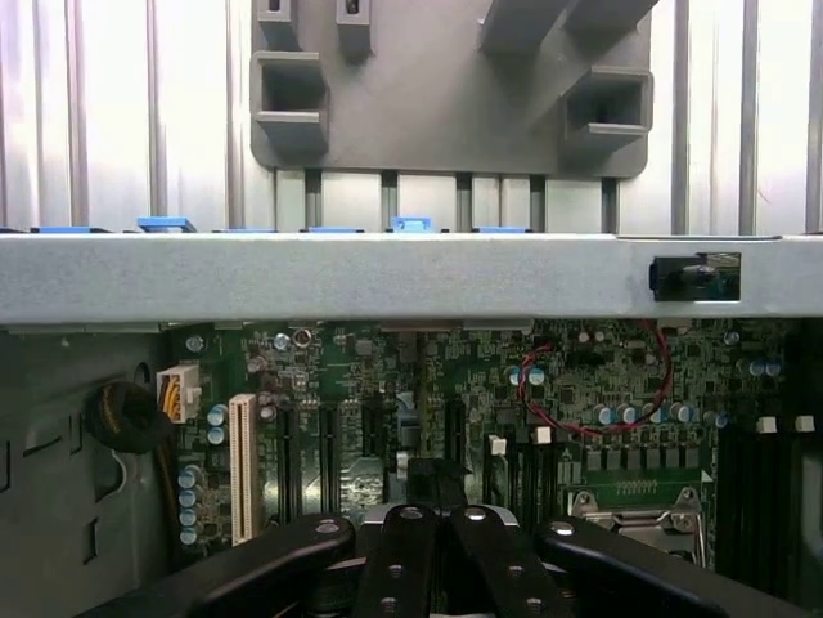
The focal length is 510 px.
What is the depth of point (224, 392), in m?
0.245
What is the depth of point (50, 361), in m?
0.164
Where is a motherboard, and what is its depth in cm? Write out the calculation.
Position in the image: (315, 417)
Edges: (178, 436), (718, 443)
Size in pixels = √((718 − 178)² + (443 − 436)²) = 540 px
Real size ≈ 27.4 cm
Distance = focal length × real size / size in pixels = 510 × 27.4 / 540 = 25.9 cm
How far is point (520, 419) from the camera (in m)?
0.253
